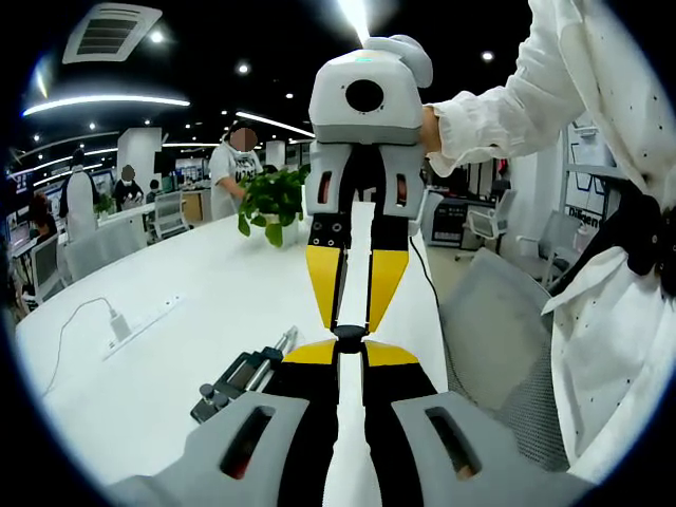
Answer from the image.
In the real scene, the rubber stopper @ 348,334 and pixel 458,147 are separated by 9.0 inches, point to point.
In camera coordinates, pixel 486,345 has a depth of 10.4 inches.
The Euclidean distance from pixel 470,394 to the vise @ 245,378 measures 12.2 inches.
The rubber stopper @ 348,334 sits 4.6 inches from the camera.
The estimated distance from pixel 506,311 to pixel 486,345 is 2.4 inches.
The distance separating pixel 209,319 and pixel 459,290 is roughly 20.5 inches.
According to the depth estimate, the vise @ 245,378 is 9.3 inches from the camera.
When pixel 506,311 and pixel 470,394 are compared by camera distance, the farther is pixel 506,311.
